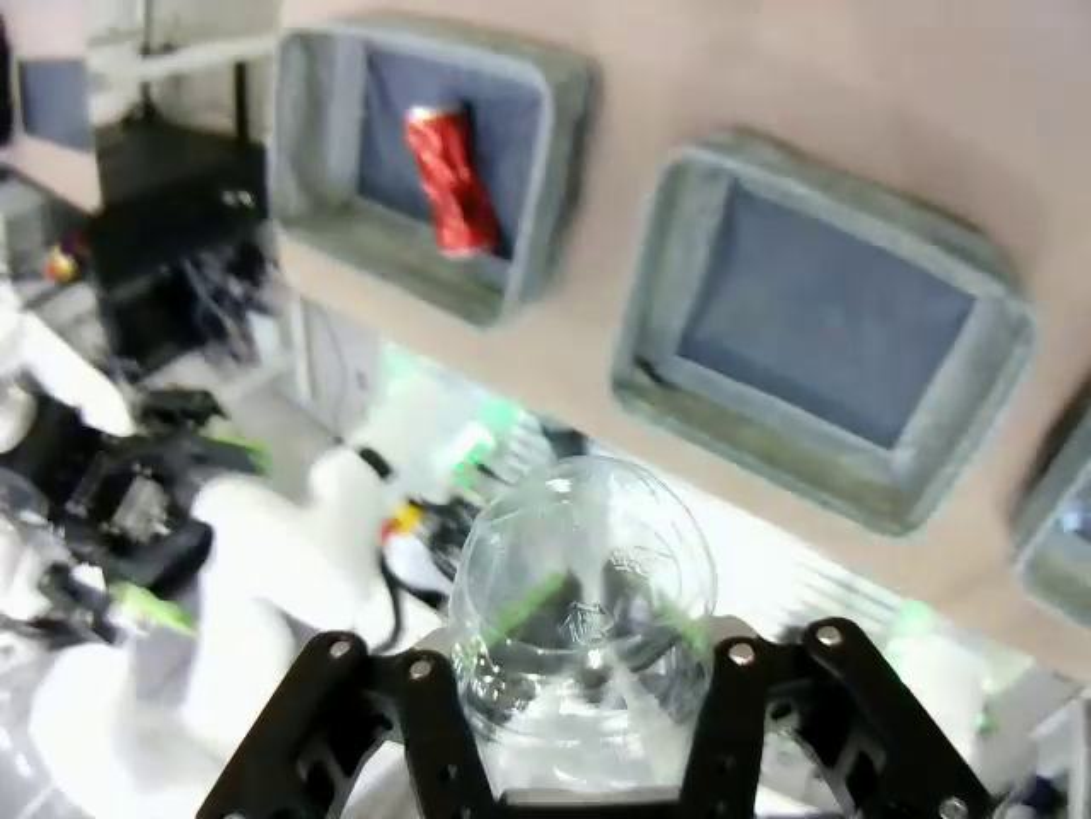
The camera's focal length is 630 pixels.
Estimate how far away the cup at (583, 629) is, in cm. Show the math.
True span ≈ 5.1 cm
Edges: (445, 629), (715, 629)
Span in pixels = 715 - 445 = 270 px
Distance = focal length × true span / span in pixels = 630 × 5.1 / 270 = 11.9 cm
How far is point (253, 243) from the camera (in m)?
2.183
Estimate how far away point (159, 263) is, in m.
1.430
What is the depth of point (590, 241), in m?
0.521
